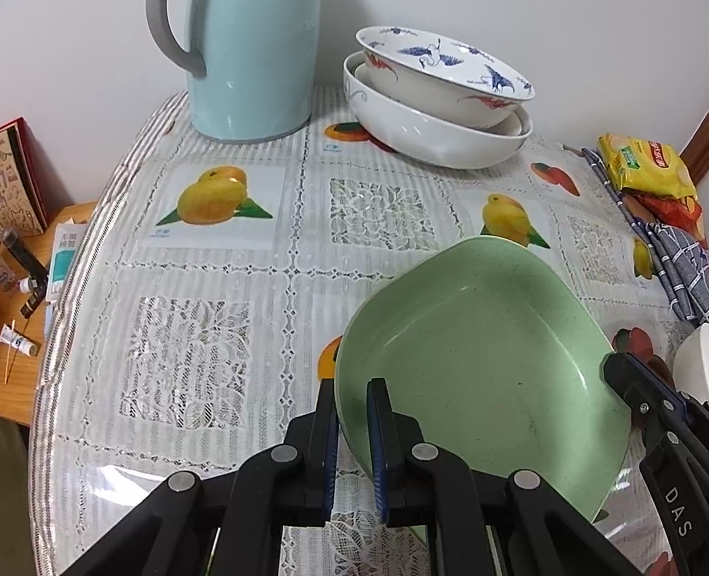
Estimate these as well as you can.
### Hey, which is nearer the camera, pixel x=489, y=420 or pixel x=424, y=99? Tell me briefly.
Depth-wise, of pixel x=489, y=420 and pixel x=424, y=99, the nearer is pixel x=489, y=420.

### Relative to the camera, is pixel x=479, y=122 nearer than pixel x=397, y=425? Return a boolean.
false

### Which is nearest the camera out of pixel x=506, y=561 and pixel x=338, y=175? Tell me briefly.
Checking pixel x=506, y=561 against pixel x=338, y=175, the one with less depth is pixel x=506, y=561.

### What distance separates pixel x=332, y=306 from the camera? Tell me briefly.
Pixel x=332, y=306 lies at roughly 20.3 cm from the camera.

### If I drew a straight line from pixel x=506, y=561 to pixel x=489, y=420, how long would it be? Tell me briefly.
In the real scene, pixel x=506, y=561 and pixel x=489, y=420 are separated by 10.0 cm, point to point.

